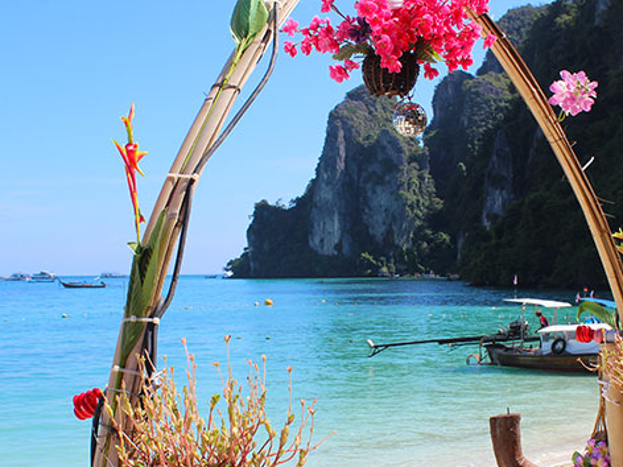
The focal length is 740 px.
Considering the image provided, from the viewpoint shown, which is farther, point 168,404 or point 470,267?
point 470,267

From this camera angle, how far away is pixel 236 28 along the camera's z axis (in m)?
1.73

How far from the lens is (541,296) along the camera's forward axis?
4837cm

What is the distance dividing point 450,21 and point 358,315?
1530 inches

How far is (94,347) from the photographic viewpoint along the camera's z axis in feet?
102

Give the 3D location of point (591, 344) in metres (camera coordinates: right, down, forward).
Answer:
(6.10, 2.42, 15.59)

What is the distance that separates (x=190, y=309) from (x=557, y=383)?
4535 centimetres

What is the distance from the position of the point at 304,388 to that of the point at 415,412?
17.2 feet

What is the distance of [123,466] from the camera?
1572 mm

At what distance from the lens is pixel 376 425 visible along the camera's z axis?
1316 cm

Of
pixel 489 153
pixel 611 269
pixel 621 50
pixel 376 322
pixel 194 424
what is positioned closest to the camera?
pixel 194 424

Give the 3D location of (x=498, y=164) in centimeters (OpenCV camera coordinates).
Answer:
(1826, -677, 7137)

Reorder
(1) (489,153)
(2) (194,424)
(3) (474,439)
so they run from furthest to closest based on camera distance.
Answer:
(1) (489,153)
(3) (474,439)
(2) (194,424)

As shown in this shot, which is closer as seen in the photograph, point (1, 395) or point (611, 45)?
point (1, 395)

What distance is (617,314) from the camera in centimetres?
261

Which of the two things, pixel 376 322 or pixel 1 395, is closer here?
pixel 1 395

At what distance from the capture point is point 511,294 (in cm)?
5034

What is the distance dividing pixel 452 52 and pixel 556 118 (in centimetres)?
70

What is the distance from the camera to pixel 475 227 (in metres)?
77.6

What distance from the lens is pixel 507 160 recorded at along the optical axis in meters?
71.1

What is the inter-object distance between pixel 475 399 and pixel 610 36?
189 feet

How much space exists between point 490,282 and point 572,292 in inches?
543

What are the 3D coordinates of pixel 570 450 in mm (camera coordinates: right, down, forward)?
(3561, 2983, 9803)
